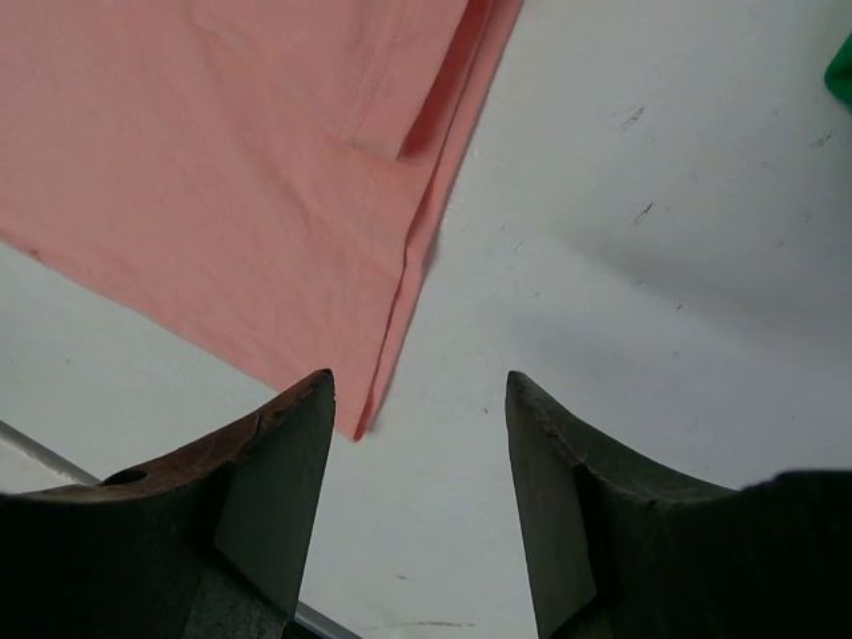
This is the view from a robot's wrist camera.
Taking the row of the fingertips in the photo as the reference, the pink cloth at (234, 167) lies above it.
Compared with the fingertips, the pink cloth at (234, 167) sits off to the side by 3.7 in to the left.
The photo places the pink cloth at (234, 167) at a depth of 9.9 in.
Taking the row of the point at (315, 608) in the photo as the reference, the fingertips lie above it.
